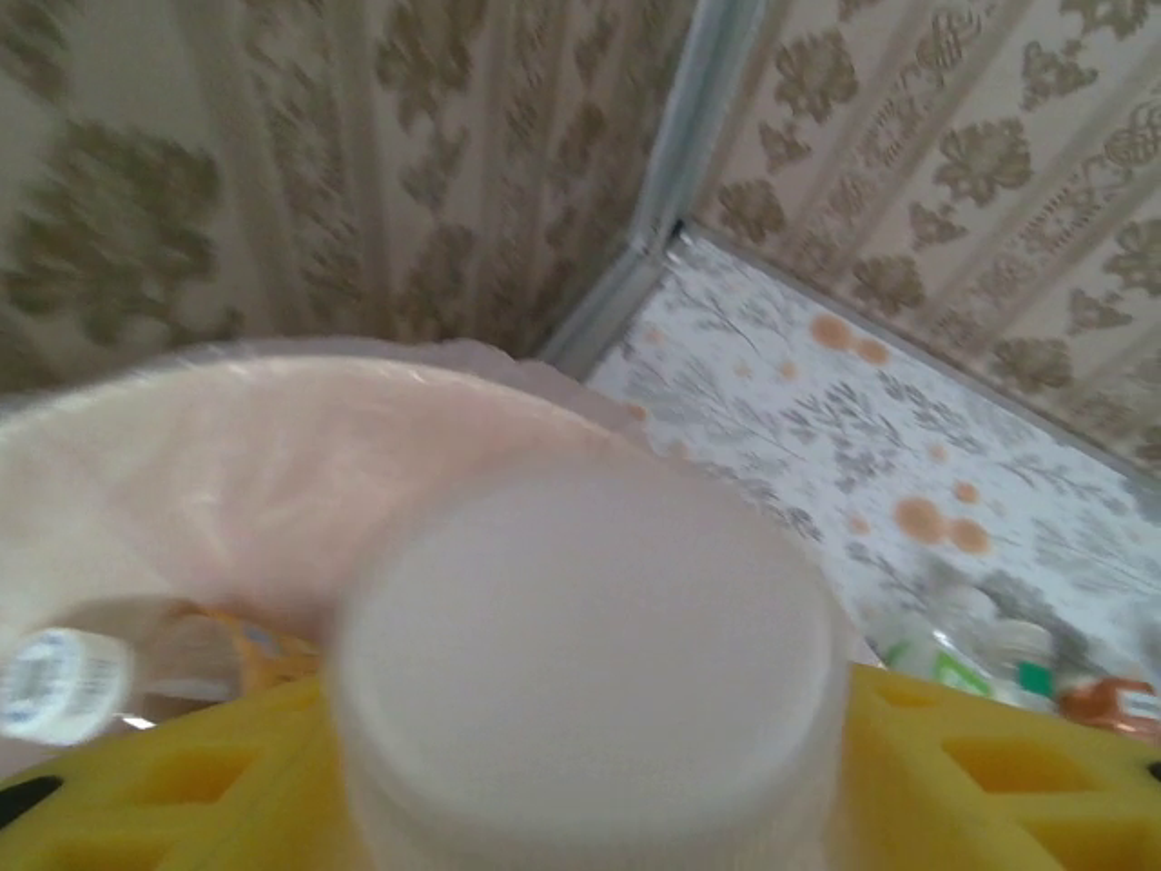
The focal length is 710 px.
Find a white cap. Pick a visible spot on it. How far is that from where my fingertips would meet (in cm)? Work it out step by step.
Where the fingertips would meet: at (600, 695), depth ≈ 9.4 cm
White cap: at (66, 681), depth ≈ 19.4 cm
Forward = object depth − fingertip depth = 19.4 − 9.4 = 10.0 cm
Right of the fingertips ≈ -14.6 cm
Down from the fingertips ≈ 3.4 cm
Total distance = √(forward² + right² + down²) = √(10.0² + (-14.6)² + 3.4²) = 18.0 cm
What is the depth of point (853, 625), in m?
0.490
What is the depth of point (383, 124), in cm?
27.3
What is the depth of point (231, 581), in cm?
24.2
